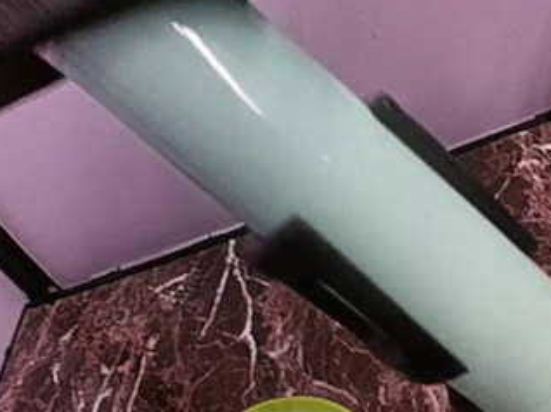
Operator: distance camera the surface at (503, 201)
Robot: 17.8 inches
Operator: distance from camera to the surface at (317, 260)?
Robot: 4.0 inches
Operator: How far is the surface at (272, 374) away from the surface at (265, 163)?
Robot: 14.7 inches
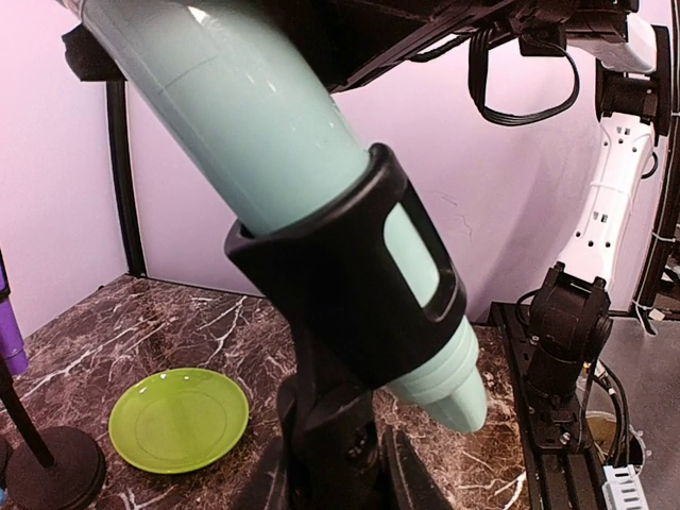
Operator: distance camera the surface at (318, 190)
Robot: 2.5 inches
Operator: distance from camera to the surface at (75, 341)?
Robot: 17.6 inches
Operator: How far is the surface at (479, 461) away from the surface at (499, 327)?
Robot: 10.1 inches
